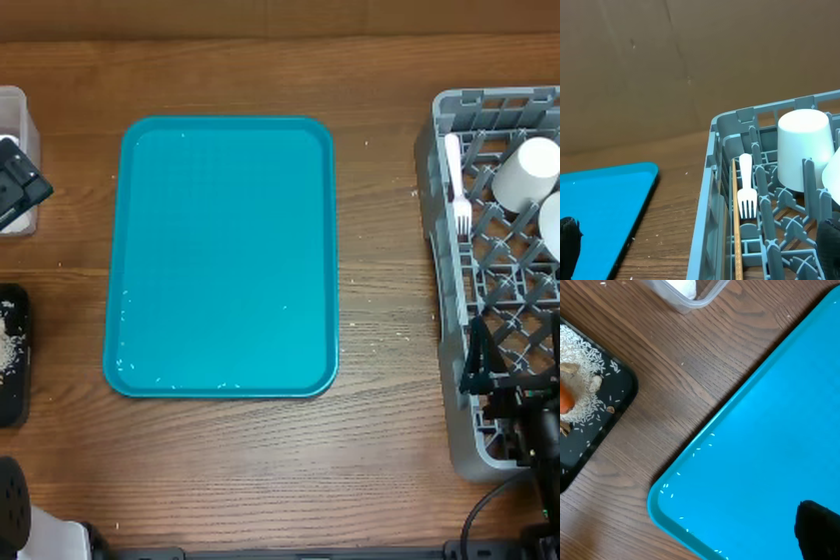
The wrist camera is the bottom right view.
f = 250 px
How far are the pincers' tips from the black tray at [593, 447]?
Around 256 mm, I'd say.
